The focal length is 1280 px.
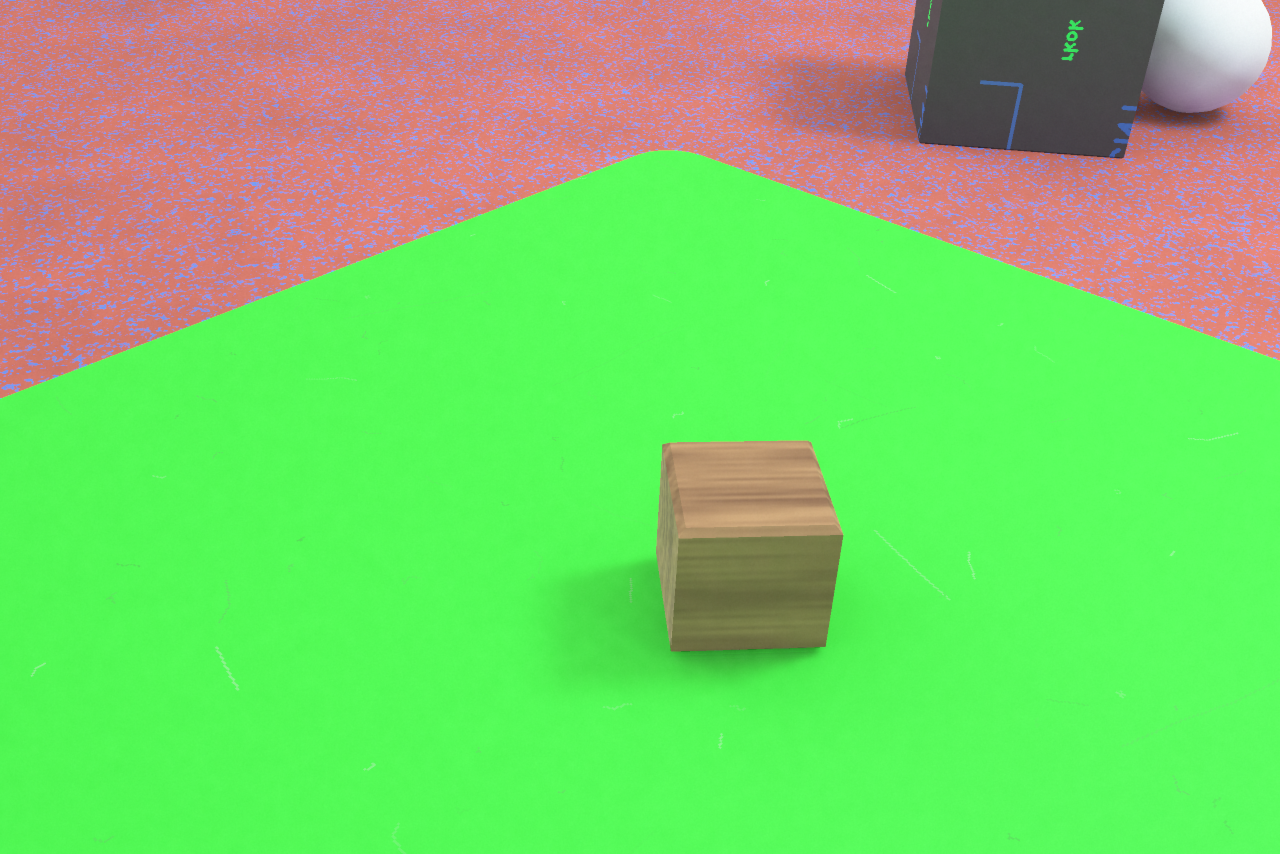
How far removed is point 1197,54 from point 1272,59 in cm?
14.0

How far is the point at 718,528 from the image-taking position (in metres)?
0.247

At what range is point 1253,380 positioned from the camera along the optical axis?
367 mm

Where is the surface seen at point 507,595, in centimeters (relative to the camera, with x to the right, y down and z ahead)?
(-2.9, 3.6, 27.7)

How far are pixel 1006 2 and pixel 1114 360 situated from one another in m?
0.179

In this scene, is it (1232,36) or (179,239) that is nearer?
(179,239)

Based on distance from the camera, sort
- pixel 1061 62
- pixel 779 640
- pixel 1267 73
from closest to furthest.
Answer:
pixel 779 640, pixel 1061 62, pixel 1267 73

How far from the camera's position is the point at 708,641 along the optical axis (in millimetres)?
262

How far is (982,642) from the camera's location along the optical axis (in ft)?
0.887

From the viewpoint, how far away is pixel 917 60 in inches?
21.55

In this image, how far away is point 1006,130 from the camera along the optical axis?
51.1cm

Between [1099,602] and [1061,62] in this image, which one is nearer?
[1099,602]

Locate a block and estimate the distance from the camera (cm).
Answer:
(746, 545), 24.8 cm

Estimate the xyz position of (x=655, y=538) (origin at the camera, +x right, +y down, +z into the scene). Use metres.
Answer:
(0.004, 0.026, 0.295)

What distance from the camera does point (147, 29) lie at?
1.983ft

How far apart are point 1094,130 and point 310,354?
32.5 cm

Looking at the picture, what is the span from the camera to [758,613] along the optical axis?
0.848 ft

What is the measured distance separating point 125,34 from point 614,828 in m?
0.507
